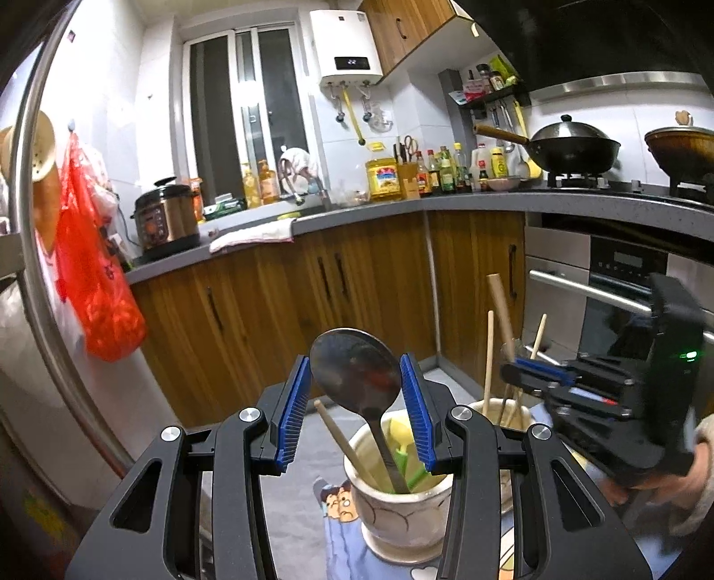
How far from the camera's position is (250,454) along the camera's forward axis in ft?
0.210

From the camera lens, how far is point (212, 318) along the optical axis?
87.2 centimetres

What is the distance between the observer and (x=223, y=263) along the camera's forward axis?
0.841 meters

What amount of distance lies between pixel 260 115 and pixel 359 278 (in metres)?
1.230

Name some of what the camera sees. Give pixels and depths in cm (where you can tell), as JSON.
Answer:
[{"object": "white cup", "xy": [397, 504], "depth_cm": 12.9}, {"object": "oven", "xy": [625, 286]}, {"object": "grey counter", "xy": [357, 214], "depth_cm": 92.5}, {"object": "patterned cloth", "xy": [330, 527], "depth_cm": 22.0}, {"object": "wooden chopstick", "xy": [344, 442]}, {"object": "metal spoon", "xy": [357, 370], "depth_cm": 12.3}]

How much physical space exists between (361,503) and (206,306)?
0.886 m

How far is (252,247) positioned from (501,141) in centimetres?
120.8

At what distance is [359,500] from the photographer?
0.154 m

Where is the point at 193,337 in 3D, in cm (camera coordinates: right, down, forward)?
(-59.8, 15.3, 86.2)

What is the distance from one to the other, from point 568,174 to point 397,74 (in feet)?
3.599

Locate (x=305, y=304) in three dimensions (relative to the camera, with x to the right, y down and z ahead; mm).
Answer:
(-189, 32, 971)

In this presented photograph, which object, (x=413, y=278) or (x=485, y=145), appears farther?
(x=485, y=145)

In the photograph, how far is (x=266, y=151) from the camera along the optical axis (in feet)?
4.600

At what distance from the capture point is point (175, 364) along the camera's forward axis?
2.829ft

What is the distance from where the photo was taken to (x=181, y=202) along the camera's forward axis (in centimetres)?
87.9

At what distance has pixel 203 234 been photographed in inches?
45.64

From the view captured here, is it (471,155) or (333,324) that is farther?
(471,155)

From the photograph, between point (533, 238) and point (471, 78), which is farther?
point (471, 78)
